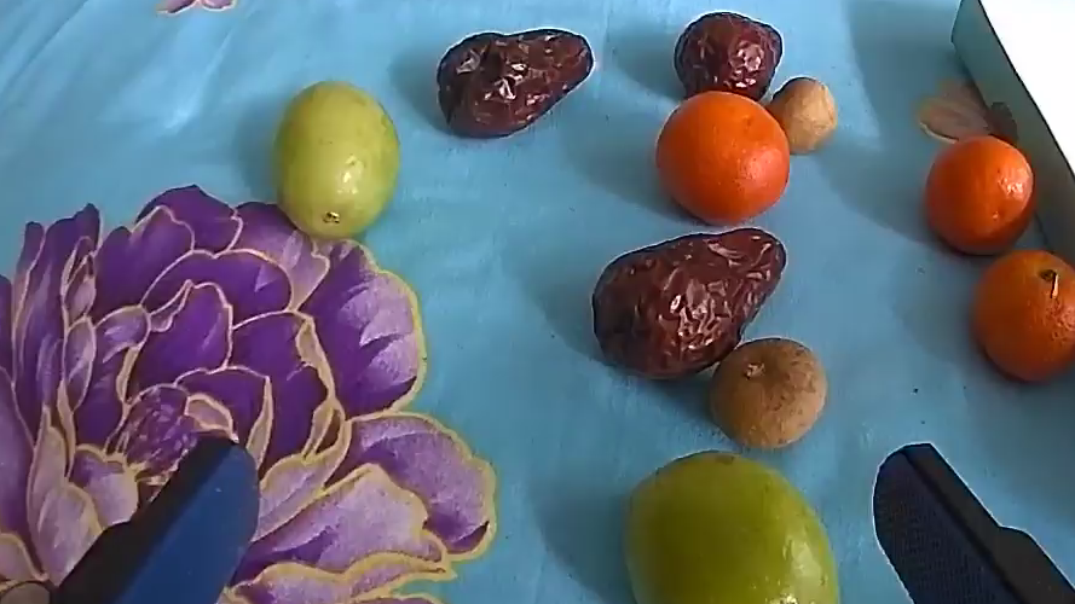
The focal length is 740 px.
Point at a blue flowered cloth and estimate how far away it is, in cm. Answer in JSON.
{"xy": [27, 278], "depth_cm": 18.4}
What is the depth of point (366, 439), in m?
0.160
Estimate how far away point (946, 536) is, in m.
0.081
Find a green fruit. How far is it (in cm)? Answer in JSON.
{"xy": [732, 571], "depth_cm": 11.7}
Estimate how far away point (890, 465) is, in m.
0.100
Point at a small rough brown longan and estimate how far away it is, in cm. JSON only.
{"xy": [766, 398], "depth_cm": 15.2}
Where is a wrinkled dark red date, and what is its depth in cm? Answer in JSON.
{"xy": [671, 305], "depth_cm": 16.0}
